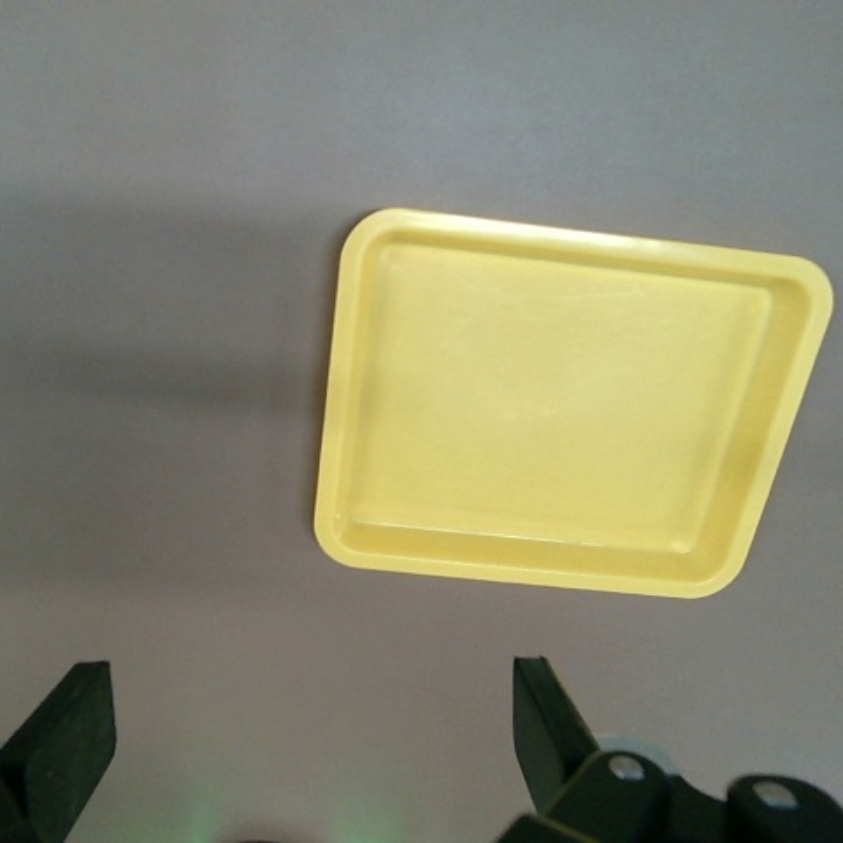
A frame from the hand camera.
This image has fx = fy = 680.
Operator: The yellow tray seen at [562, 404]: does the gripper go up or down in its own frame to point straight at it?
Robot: up
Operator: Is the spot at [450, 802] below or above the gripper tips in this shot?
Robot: Below.
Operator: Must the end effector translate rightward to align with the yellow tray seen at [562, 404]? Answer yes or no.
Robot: Yes.
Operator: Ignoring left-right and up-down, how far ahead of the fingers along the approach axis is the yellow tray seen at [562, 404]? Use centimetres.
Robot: 34.4
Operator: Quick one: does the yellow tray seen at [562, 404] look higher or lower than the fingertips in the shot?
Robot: Higher.
